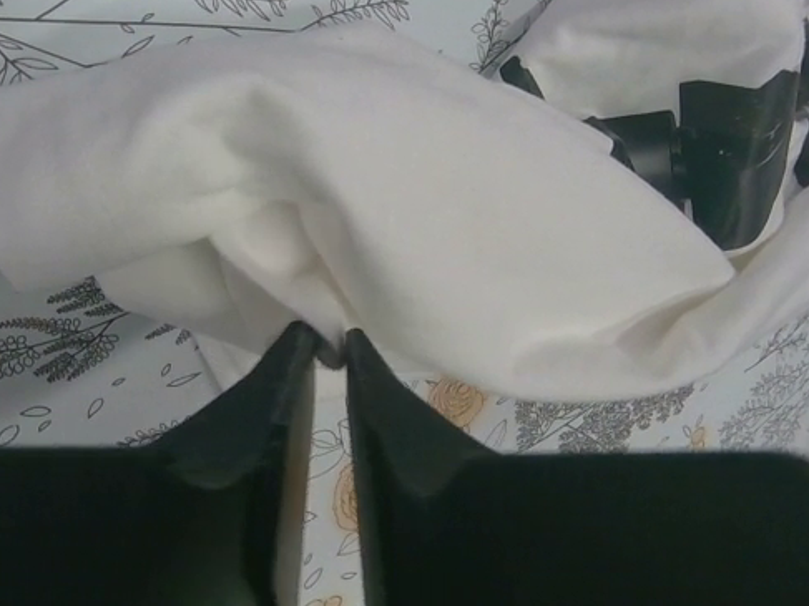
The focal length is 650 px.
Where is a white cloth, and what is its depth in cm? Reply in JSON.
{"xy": [338, 180], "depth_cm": 13.3}
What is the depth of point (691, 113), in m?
0.196
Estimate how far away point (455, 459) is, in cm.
7.5
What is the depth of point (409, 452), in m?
0.077
